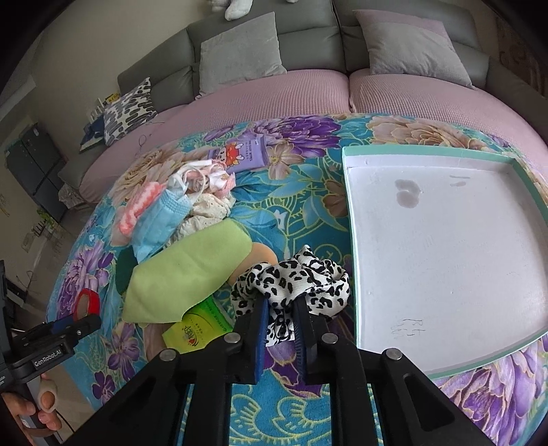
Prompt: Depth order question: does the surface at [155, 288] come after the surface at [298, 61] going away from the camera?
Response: nope

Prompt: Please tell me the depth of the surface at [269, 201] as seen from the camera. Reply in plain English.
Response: It's 24.0 centimetres away.

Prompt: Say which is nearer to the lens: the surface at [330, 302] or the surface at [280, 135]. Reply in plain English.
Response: The surface at [330, 302] sits closer.

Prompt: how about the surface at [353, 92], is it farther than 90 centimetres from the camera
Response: nope

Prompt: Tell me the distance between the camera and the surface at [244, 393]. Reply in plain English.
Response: Approximately 13.7 centimetres.

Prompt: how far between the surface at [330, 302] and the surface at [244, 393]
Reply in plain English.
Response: Somewhere around 10.4 centimetres.

